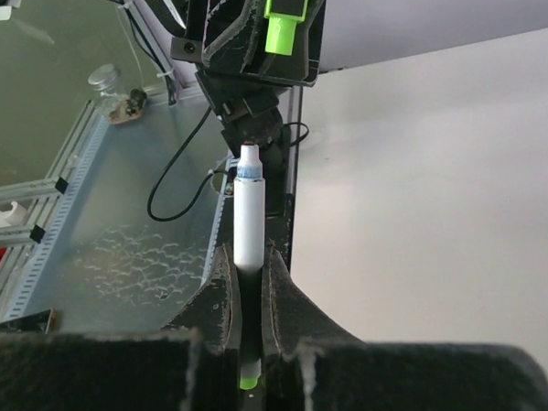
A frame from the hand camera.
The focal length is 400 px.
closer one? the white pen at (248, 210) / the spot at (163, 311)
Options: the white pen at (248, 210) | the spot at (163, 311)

the white pen at (248, 210)

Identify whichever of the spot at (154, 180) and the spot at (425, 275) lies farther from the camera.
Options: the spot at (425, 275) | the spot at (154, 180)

the spot at (154, 180)

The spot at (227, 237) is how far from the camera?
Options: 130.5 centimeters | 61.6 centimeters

61.6 centimeters

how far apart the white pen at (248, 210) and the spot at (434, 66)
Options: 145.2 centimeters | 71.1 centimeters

71.1 centimeters

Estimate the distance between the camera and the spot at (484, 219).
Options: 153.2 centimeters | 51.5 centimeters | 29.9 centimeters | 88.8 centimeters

51.5 centimeters

